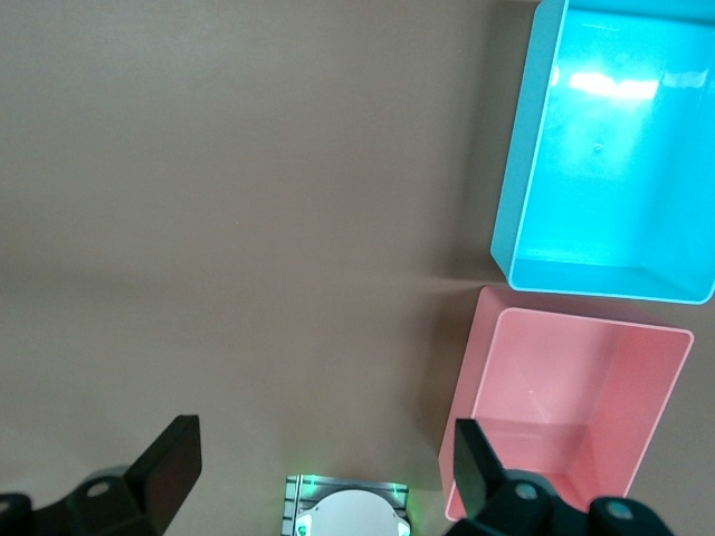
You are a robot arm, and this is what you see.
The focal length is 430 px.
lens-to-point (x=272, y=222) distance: 52.6 centimeters
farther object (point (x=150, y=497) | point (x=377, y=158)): point (x=377, y=158)
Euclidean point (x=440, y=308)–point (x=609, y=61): 34.8 centimeters
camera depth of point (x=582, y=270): 53.6 centimeters
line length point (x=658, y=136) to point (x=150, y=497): 61.6 centimeters
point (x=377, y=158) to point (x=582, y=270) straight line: 29.1 centimeters
